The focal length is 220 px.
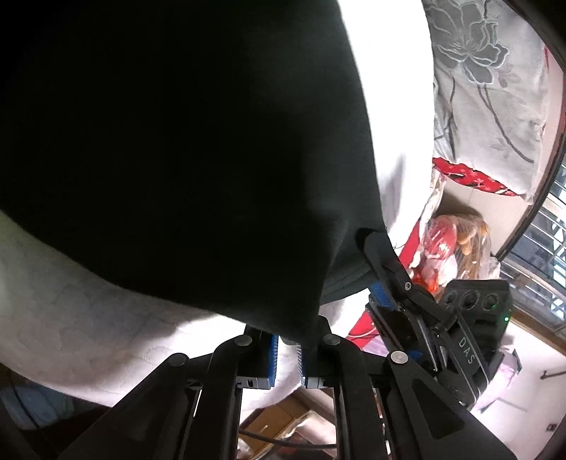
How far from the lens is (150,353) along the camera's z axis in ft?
0.264

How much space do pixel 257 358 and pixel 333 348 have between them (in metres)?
0.030

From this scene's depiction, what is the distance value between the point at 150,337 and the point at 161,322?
0.010 m

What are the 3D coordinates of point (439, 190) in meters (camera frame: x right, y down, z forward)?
(0.610, -0.191, 0.689)

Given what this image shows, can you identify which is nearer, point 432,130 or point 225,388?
point 225,388

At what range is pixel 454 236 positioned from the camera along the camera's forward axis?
0.665 metres

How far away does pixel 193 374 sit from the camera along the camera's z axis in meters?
0.062

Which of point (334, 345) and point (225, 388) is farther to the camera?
point (334, 345)

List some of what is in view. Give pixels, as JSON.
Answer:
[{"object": "black pants", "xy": [177, 151]}, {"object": "grey floral pillow", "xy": [489, 87]}, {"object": "white quilted bed", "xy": [88, 329]}]

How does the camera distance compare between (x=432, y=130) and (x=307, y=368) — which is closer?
(x=307, y=368)

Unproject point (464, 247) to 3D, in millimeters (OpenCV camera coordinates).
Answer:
(744, 35, 681)

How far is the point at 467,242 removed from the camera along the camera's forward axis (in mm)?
678

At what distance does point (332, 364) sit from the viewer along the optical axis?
7.2cm

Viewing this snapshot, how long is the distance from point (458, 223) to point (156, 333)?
1022 millimetres

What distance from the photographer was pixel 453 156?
34.6cm

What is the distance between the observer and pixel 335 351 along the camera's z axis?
7.4 centimetres

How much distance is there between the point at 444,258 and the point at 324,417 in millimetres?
2156

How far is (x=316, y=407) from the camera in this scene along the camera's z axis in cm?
179.9
